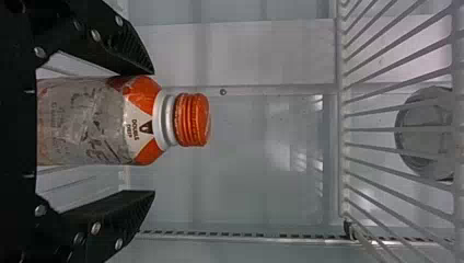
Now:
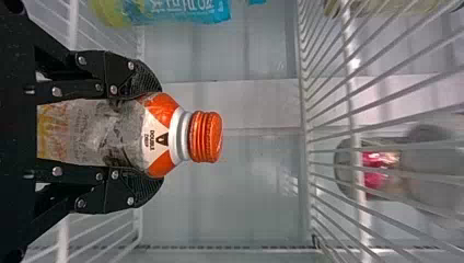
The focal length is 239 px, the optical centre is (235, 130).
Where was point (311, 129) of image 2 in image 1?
[348, 86]
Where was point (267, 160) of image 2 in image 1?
[287, 127]
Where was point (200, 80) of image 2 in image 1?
[202, 22]
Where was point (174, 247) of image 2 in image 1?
[169, 232]
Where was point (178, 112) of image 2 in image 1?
moved
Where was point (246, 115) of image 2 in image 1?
[262, 68]
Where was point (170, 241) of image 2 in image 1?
[165, 225]
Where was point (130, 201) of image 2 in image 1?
on the gripper
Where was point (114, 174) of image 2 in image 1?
on the gripper
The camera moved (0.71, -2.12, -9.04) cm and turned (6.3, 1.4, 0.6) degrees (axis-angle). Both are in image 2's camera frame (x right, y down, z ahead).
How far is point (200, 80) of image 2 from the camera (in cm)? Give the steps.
Match in image 1: (202, 22)
Lens distortion: small
With the camera's turn undone = (202, 22) rotated by (-6.3, -1.4, -0.6) degrees = (197, 52)
Disparity in y = 52 - 80 = -28 px
Pixels from centre = 52 - 130 = -78 px
Depth = (focal length * move down - pixels from centre * move ahead) / disparity = (239 * (-2.12) - (-78) * (-9.04)) / (-28) = (-506.68 - 705.12) / (-28) = -1211.8 / (-28) = 43.3 cm
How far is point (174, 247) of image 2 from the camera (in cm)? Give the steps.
Match in image 1: (169, 232)
Lens distortion: small
With the camera's turn undone = (169, 232) rotated by (-6.3, -1.4, -0.6) degrees = (160, 266)
Disparity in y = 266 - 247 = 19 px
Pixels from centre = 266 - 130 = 136 px
Depth = (focal length * move down - pixels from centre * move ahead) / disparity = (239 * (-2.12) - 136 * (-9.04)) / 19 = (-506.68 - (-1229.44)) / 19 = 722.76 / 19 = 38.0 cm
